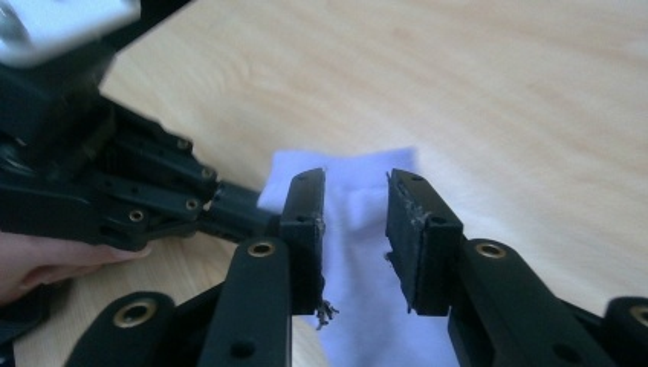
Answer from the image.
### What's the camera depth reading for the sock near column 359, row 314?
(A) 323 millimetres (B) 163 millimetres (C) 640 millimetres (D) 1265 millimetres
(B) 163 millimetres

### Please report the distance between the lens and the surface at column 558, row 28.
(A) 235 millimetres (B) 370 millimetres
(A) 235 millimetres

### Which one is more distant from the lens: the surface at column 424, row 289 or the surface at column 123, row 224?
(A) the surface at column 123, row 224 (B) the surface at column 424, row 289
(A) the surface at column 123, row 224

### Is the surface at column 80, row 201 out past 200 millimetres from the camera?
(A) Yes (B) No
(B) No

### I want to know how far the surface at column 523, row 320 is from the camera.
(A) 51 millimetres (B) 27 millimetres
(A) 51 millimetres

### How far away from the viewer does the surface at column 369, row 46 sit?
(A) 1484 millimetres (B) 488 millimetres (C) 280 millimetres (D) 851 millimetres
(C) 280 millimetres

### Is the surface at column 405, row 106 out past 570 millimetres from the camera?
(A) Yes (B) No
(B) No

